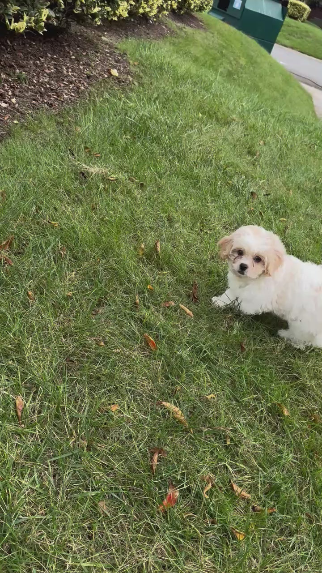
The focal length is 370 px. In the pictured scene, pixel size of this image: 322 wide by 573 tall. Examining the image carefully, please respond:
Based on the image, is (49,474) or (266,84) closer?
(49,474)

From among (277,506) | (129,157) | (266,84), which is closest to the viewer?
(277,506)

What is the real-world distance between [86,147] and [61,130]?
37 centimetres

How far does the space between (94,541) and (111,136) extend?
3.53m

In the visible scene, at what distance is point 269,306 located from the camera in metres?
2.70

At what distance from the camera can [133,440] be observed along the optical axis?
198 centimetres

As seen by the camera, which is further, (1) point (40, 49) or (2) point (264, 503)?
(1) point (40, 49)

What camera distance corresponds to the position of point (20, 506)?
1621 mm

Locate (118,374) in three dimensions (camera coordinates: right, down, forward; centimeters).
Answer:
(-25, 53, 223)

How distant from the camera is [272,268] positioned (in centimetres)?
246

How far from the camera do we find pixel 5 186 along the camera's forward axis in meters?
2.97

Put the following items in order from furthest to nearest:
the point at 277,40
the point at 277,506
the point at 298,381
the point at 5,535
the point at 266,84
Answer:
1. the point at 277,40
2. the point at 266,84
3. the point at 298,381
4. the point at 277,506
5. the point at 5,535

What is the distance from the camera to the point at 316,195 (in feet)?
15.6

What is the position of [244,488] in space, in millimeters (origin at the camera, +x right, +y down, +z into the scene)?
(438, 1058, 1951)

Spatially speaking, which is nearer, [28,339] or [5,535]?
[5,535]

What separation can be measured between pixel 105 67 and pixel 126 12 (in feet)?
5.92

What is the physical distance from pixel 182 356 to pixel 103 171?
6.58 ft

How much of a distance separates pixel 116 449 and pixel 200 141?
12.1 feet

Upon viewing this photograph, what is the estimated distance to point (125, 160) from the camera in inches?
148

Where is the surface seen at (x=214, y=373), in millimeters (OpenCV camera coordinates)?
(350, 562, 2414)

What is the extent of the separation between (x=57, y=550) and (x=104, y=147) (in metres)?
3.33

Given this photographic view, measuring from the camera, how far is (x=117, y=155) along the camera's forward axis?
3.78 meters

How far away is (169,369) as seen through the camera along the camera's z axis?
92.7 inches
